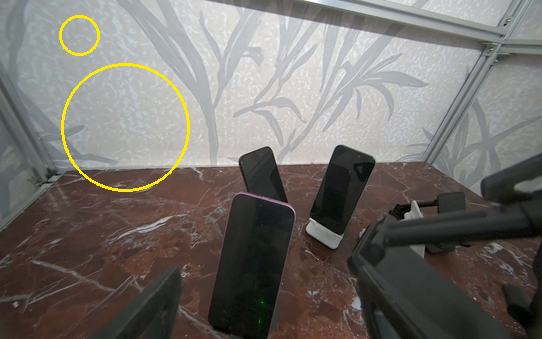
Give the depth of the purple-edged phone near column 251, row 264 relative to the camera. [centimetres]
The camera is separated from the purple-edged phone near column 251, row 264 by 20.3 cm.
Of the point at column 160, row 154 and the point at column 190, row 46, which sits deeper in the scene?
Seen from the camera, of the point at column 160, row 154 and the point at column 190, row 46 the further one is the point at column 160, row 154.
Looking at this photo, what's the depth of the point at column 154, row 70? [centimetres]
As far as I can tell, the point at column 154, row 70 is 42.2 cm from the camera.
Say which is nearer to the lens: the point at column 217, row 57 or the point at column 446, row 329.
Comparing how far the point at column 217, row 57 and the point at column 446, row 329 are from the camera, the nearer is the point at column 446, row 329.
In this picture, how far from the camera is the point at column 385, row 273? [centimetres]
The range from the camera to the point at column 385, row 273 is 13.2 cm.
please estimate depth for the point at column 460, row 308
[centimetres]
Along the camera's viewing axis, the point at column 460, row 308 is 11.3 cm out.
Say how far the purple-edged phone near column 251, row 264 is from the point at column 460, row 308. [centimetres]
Between the purple-edged phone near column 251, row 264 and the point at column 460, row 308, the distance is 16.1 cm.
